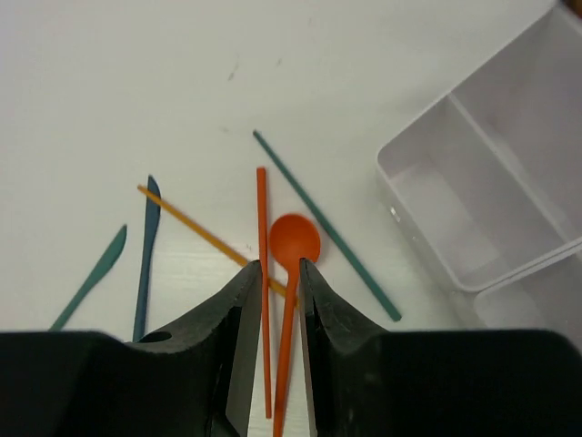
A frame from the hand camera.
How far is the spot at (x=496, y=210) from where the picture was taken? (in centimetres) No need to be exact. It's about 21 cm away.
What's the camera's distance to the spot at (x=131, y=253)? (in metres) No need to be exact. About 0.31 m.
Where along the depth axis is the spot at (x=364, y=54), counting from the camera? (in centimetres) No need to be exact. Maybe 30 cm.
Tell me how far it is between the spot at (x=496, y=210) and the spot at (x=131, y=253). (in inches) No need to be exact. About 11 in apart.
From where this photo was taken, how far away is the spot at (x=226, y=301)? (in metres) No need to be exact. It's 0.10 m away.
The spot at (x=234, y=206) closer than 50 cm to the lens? Yes.
